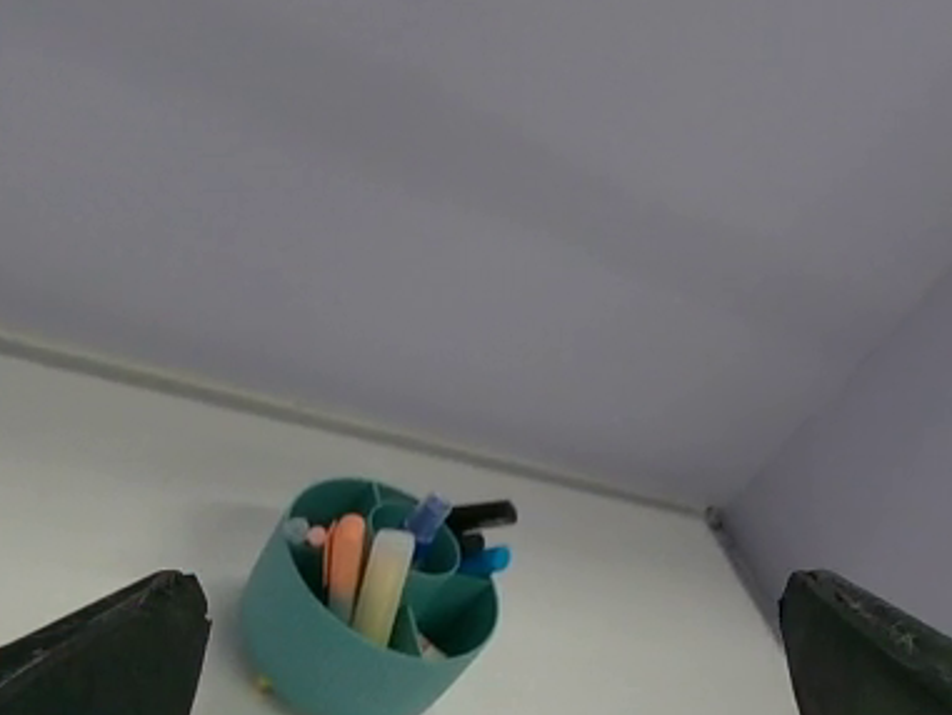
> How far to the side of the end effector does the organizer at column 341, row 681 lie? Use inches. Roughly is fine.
Left by 4 inches
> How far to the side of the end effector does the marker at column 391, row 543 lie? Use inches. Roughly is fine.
Left by 3 inches
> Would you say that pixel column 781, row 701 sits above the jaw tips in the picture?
No
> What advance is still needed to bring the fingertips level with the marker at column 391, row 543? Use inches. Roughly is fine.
~9 inches
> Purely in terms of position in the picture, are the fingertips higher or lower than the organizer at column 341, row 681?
Higher
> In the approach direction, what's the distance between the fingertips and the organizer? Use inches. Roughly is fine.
~7 inches
